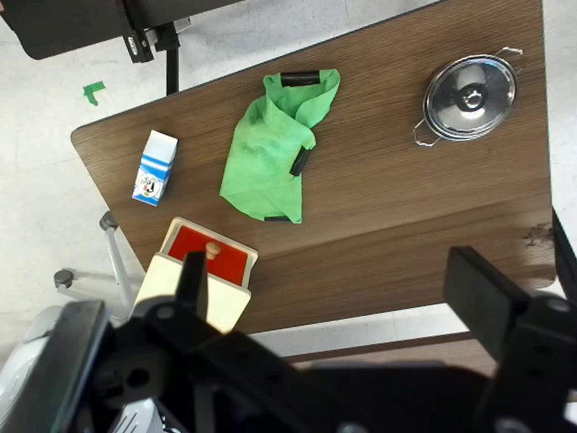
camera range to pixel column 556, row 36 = 46 inches
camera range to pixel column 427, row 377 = 4 inches
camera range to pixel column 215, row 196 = 26 inches
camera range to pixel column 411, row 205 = 26 inches
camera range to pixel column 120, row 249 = 63 inches
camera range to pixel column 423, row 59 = 22 inches
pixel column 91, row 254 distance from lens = 65 inches
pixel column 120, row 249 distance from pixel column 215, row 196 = 42 inches
